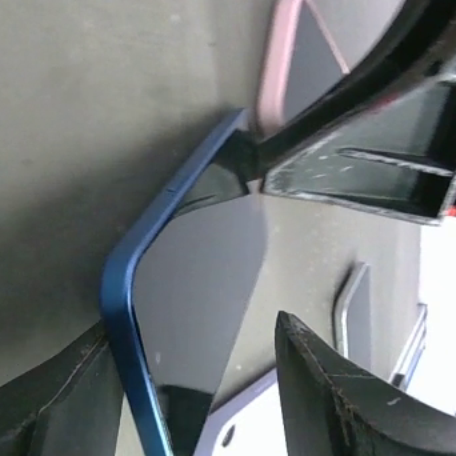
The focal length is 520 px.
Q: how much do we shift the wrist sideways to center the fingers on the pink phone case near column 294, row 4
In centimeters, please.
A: Roughly 4.5 cm to the right for the pink phone case near column 294, row 4.
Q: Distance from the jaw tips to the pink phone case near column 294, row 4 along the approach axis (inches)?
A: About 7.0 in.
